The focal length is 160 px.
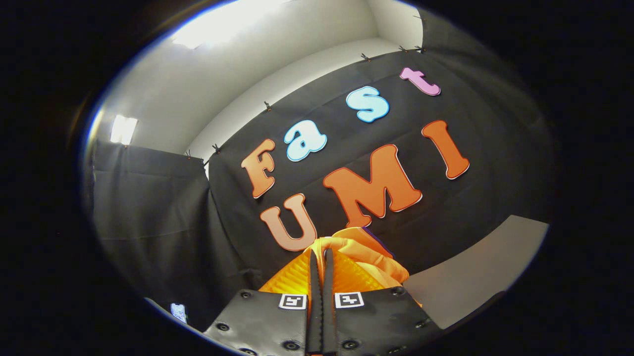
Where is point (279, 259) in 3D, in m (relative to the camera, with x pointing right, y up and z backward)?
(-0.247, -0.517, -0.858)

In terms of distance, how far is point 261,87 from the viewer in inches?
62.52

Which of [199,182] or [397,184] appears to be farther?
[199,182]

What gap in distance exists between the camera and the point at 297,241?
827mm

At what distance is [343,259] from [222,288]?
975 millimetres

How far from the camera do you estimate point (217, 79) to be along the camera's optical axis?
140.5 cm

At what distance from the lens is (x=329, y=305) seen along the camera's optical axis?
63mm

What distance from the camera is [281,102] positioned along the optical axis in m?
1.027

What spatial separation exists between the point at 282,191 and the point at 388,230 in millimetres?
600

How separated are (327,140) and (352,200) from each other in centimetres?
38.8

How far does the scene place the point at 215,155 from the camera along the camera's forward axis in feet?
3.859

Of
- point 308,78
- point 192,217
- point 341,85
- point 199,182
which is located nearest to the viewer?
point 192,217

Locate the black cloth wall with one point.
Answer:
[163,207]

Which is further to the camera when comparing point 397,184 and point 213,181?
point 213,181

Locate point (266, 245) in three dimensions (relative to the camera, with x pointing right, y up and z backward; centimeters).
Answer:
(-33.5, -43.1, -89.4)

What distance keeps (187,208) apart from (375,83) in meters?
1.470

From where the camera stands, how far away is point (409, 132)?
2.247ft

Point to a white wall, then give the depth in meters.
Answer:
(259, 91), 1.576 meters

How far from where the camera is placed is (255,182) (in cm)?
97.0
